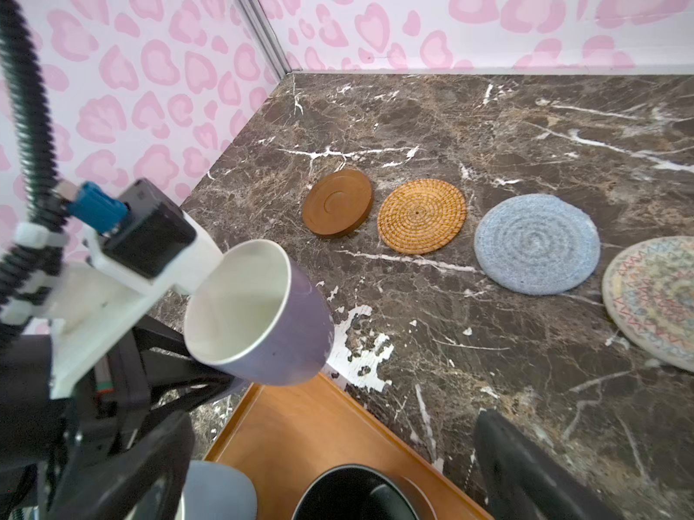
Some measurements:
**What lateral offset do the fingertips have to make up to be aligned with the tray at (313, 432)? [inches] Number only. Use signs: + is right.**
-0.6

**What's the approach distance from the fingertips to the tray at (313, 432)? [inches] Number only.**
5.1

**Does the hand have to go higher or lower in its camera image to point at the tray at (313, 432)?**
down

